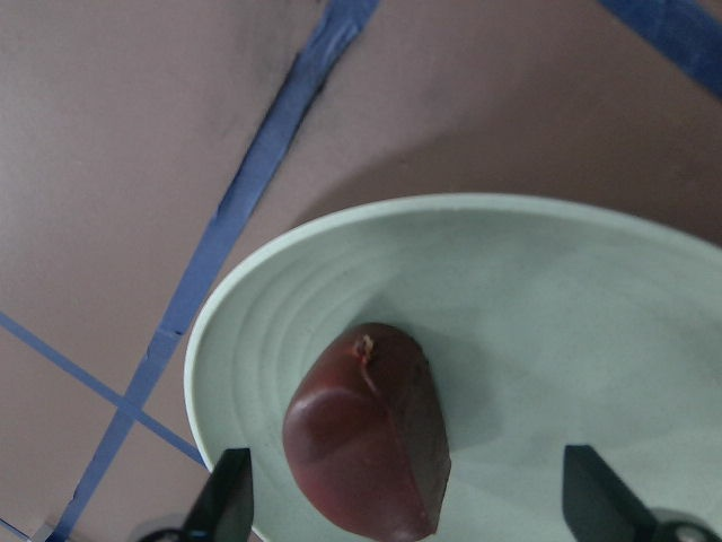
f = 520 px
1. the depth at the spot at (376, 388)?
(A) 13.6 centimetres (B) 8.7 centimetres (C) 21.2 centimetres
(A) 13.6 centimetres
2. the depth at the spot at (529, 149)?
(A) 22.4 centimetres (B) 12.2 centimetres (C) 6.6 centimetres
(B) 12.2 centimetres
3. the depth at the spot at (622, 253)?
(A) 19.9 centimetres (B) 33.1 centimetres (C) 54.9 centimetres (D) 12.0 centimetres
(D) 12.0 centimetres
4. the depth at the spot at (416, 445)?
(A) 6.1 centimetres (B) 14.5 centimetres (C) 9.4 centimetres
(B) 14.5 centimetres
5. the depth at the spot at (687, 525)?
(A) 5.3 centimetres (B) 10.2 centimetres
(B) 10.2 centimetres
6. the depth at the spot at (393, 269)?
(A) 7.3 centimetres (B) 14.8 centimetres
(B) 14.8 centimetres
